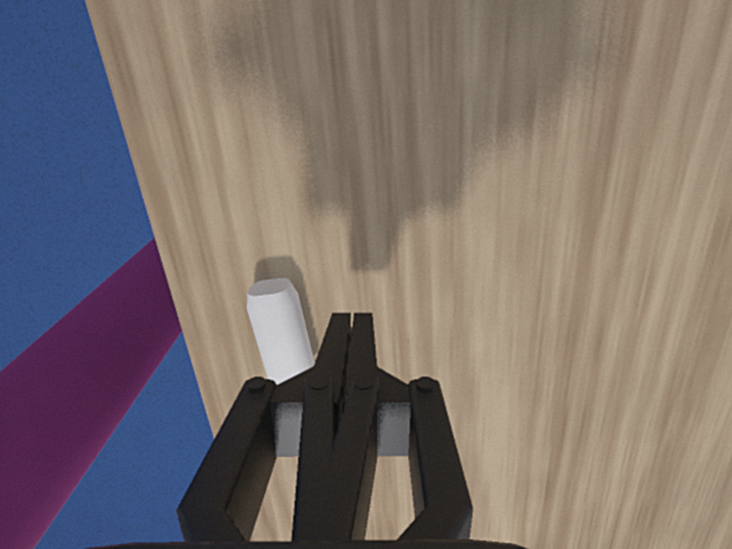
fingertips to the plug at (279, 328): 3.1 cm
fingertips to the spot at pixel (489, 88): 9.1 cm
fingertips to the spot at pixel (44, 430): 26.2 cm
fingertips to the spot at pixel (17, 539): 25.7 cm
